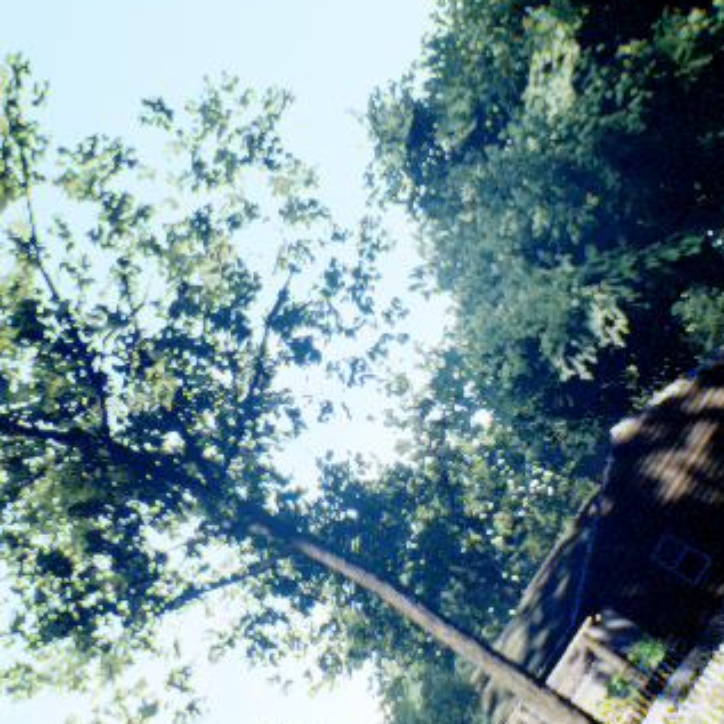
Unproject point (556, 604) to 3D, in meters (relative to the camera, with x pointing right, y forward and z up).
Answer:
(6.98, 25.91, -8.76)

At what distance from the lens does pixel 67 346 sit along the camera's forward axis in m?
18.0

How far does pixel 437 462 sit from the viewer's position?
47.6 meters

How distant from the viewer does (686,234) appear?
1202 inches

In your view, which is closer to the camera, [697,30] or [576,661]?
[697,30]

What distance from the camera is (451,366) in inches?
1516

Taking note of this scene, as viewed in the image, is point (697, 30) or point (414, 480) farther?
point (414, 480)

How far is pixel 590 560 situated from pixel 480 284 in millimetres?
15063

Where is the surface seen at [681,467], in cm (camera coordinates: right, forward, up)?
(1082, 2476, -362)

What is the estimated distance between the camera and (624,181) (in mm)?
29581

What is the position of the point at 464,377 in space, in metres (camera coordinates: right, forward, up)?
(5.13, 36.60, -0.90)

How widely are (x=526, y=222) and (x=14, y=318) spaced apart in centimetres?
2026

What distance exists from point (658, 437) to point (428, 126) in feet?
61.1

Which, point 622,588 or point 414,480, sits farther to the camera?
point 414,480

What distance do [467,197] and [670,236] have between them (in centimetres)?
960

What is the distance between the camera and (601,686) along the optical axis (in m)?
57.5

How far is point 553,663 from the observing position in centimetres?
3039

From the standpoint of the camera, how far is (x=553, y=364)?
3327cm

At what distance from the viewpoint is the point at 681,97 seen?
28142 mm

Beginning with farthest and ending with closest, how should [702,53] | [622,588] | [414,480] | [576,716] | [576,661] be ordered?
[576,661] > [414,480] > [702,53] > [622,588] > [576,716]

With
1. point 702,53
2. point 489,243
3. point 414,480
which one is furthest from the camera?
point 414,480

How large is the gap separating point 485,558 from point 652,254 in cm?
2194

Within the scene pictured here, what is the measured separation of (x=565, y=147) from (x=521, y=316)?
355 inches
